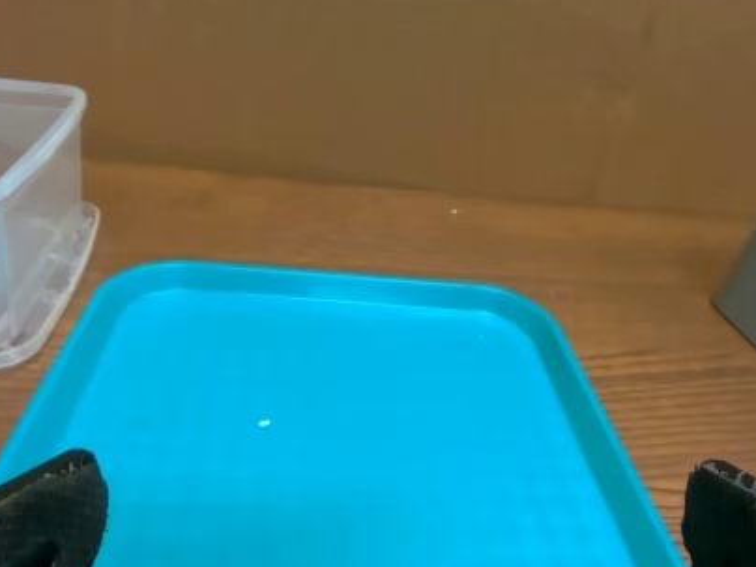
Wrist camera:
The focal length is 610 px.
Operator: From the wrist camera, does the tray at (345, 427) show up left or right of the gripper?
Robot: left
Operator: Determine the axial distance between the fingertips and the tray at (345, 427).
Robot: 7.3 inches
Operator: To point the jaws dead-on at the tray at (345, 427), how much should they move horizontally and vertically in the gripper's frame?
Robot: left by 1.1 inches, then down by 5.9 inches
